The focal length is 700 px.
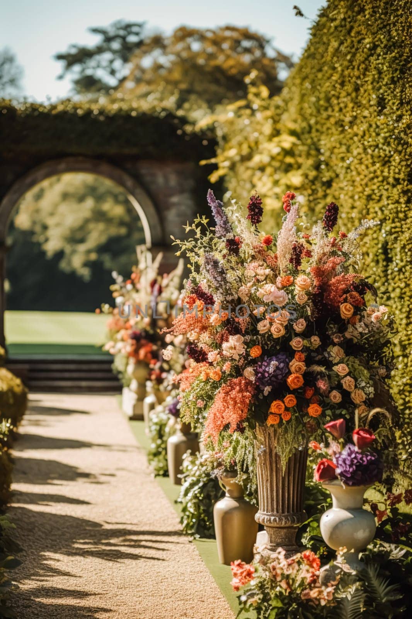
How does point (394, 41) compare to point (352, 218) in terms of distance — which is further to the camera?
point (352, 218)

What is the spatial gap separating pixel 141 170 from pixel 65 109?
5.13 feet

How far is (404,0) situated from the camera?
13.4ft

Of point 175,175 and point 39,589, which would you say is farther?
point 175,175

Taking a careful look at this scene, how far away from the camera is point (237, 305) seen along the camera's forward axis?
3209mm

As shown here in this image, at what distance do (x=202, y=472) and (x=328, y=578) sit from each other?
71.0 inches

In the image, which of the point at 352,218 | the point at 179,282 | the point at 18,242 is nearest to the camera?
the point at 352,218

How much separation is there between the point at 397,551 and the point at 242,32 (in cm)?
2003

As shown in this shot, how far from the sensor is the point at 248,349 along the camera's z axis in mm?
3162

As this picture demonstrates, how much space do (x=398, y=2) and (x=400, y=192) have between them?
3.69ft

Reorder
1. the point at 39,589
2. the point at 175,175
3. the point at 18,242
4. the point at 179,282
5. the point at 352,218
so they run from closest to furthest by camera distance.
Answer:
the point at 39,589, the point at 352,218, the point at 179,282, the point at 175,175, the point at 18,242

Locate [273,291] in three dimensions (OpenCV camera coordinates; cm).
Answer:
(29, -8, 305)

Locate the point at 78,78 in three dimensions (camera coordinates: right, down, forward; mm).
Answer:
(-5252, -9494, 28625)

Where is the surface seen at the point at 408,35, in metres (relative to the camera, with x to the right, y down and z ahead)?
(1.19, -1.61, 4.10)

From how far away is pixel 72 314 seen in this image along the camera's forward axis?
31.2 m

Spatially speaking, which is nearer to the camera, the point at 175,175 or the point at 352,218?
the point at 352,218

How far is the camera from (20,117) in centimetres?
1077

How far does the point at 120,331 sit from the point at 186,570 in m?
6.03

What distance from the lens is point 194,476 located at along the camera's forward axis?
15.3ft

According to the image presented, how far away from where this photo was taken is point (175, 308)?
6922mm

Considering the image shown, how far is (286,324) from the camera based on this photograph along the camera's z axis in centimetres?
304

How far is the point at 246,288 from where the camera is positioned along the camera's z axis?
124 inches

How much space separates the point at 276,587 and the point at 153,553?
1.52 meters
